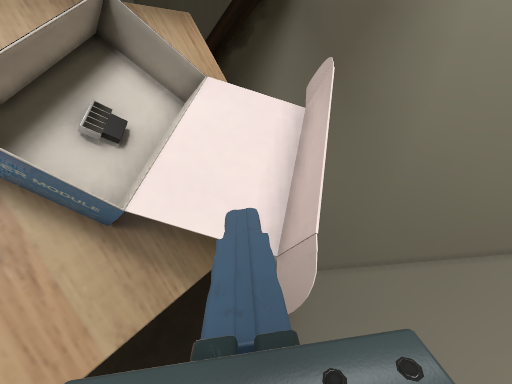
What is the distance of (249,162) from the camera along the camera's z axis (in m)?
0.281

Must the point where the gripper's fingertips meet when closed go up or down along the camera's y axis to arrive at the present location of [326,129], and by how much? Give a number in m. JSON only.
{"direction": "up", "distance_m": 0.079}

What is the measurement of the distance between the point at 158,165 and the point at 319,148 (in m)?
0.164

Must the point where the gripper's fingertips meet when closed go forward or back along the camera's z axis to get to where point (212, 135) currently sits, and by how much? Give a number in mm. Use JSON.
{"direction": "forward", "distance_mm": 124}

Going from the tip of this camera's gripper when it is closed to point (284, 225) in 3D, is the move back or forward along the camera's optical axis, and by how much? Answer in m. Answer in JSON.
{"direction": "forward", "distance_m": 0.075}

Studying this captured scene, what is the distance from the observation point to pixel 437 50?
535mm

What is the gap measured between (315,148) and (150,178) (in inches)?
6.61

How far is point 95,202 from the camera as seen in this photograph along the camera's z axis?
0.223 m

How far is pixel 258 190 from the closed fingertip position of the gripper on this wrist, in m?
0.099

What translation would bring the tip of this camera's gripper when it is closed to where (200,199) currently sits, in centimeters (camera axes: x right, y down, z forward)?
(-4.7, -1.2, 7.7)

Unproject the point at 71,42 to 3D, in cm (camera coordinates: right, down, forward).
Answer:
(-21.9, -17.8, 29.0)

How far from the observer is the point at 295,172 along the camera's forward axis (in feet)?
0.906

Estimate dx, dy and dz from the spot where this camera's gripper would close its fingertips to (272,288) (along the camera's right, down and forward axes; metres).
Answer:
(0.015, 0.016, -0.078)

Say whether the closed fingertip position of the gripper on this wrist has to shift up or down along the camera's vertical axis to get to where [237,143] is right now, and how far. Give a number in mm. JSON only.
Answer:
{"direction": "up", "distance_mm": 77}

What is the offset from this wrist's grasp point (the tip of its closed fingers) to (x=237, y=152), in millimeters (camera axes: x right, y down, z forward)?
(-13, -65, 118)

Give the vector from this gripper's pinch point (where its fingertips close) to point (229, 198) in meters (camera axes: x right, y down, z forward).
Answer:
(-0.018, -0.012, 0.084)

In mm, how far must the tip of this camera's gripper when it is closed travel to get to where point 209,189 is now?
96

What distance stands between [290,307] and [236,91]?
0.927ft

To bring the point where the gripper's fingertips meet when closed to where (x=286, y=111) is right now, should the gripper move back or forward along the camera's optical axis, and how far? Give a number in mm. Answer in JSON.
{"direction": "forward", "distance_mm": 173}

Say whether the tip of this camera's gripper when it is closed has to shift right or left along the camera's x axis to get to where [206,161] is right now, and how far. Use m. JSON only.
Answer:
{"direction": "left", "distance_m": 0.046}
